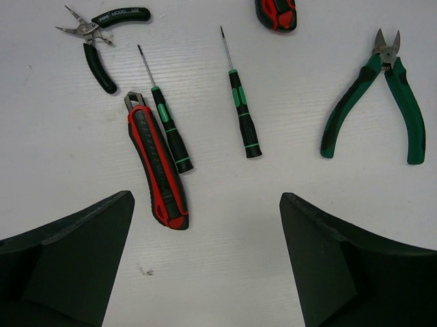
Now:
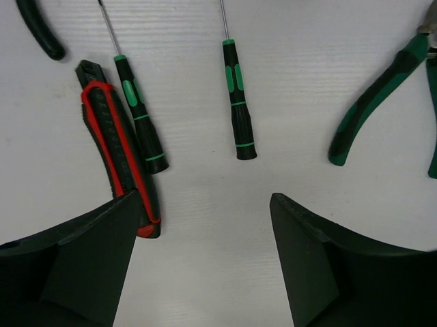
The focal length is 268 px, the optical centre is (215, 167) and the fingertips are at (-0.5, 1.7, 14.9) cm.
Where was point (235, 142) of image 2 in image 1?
[244, 145]
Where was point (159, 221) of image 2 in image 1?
[187, 214]
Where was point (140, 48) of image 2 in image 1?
[169, 81]
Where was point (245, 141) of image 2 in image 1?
[251, 142]
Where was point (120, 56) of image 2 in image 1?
[155, 87]
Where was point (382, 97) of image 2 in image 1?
[354, 101]
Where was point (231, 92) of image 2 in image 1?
[238, 107]
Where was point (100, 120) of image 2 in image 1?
[141, 134]
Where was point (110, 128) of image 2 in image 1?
[149, 139]
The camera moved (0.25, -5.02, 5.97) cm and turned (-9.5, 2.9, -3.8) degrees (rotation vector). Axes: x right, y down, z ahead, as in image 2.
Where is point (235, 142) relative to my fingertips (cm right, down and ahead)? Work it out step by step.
Same point in image 1: (244, 145)
Lens distortion: small
With the camera's turn undone = (244, 145) rotated by (9.5, -2.9, 3.8) degrees = (234, 101)
Shift in y = 101 − 142 = -41 px
Pixels from centre = 101 − 167 = -66 px
Depth = (focal length × move down − pixels from centre × move ahead) / shift = (268 × (-5.02) − (-66) × 5.97) / (-41) = (-1345.36 − (-394.02)) / (-41) = -951.34 / (-41) = 23.2 cm
Right of the camera = (x − centre x) × depth / focal length = (235 − 215) × 23.2 / 268 = 1.7 cm
Down from the camera = (y − centre y) × depth / focal length = (142 − 167) × 23.2 / 268 = -2.2 cm
Offset = (right, down, depth) − fingertips = (1.7, -2.2, 23.2) − (-0.5, 1.7, 14.9) = (2.2, -3.9, 8.3) cm
If I closed now, would that point be between the fingertips? no
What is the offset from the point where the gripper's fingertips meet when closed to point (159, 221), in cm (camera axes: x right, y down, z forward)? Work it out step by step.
Same point in image 1: (187, 214)
Lens distortion: small
With the camera's turn undone = (187, 214) rotated by (9.5, -2.9, 3.8) degrees = (172, 167)
Shift in y = 167 − 221 = -54 px
Pixels from centre = 167 − 167 = 0 px
Depth = (focal length × move down − pixels from centre × move ahead) / shift = (268 × (-5.02) − 0 × 5.97) / (-54) = (-1345.36 − 0) / (-54) = -1345.36 / (-54) = 24.9 cm
Right of the camera = (x − centre x) × depth / focal length = (159 − 215) × 24.9 / 268 = -5.2 cm
Down from the camera = (y − centre y) × depth / focal length = (221 − 167) × 24.9 / 268 = 5.0 cm
Offset = (right, down, depth) − fingertips = (-5.2, 5.0, 24.9) − (-0.5, 1.7, 14.9) = (-4.7, 3.3, 10.0) cm
If I closed now, would that point be between the fingertips? no
